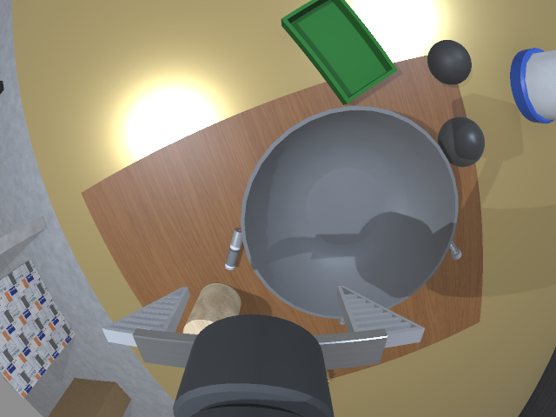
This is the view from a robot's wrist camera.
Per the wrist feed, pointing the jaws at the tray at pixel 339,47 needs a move up.
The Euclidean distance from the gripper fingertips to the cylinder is 11.7cm.
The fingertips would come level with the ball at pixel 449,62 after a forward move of 7.2cm.
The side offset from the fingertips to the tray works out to 6.5cm to the right.
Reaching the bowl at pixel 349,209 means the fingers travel 7.9cm to the right, 1.5cm up and 11.0cm forward.
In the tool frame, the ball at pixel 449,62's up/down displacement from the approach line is 15.8cm up.
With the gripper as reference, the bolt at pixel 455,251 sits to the right.
